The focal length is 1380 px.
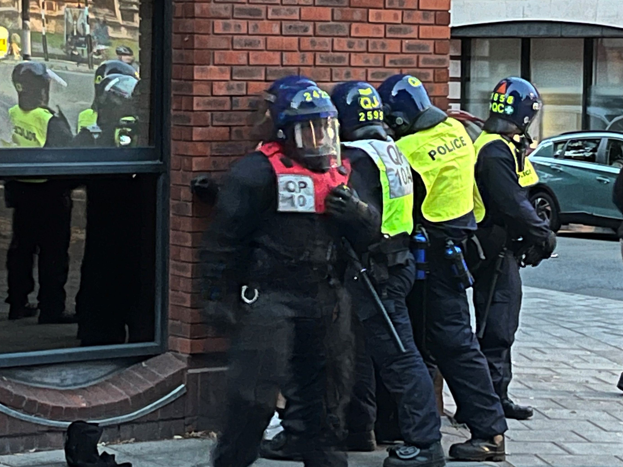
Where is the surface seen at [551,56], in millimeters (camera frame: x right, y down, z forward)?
(4822, -3573, 27702)

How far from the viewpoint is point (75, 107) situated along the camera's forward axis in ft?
23.5

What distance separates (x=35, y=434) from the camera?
6862mm

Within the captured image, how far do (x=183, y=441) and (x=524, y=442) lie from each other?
1920 mm

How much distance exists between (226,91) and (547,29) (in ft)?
67.7

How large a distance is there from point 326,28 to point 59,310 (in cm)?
208

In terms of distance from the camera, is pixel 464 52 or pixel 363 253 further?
pixel 464 52

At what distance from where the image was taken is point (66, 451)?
668 cm

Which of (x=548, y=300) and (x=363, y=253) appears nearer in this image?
(x=363, y=253)

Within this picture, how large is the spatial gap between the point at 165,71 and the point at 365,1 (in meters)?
1.20

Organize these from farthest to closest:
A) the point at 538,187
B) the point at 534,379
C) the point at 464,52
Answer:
the point at 464,52, the point at 538,187, the point at 534,379

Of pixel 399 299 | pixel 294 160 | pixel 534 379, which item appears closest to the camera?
pixel 294 160

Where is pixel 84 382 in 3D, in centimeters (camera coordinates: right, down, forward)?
(-120, 78, 727)

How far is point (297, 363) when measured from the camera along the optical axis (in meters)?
5.81

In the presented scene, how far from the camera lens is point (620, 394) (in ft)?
29.4

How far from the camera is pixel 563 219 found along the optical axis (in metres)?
19.6

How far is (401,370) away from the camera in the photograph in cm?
690

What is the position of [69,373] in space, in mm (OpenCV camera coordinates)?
(-1266, 732, 7235)

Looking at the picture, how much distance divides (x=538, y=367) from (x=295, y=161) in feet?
15.2

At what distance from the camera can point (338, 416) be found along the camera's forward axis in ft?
19.5

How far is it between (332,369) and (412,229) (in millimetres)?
1357

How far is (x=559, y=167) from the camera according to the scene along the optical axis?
19.7 m

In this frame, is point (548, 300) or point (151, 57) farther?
point (548, 300)
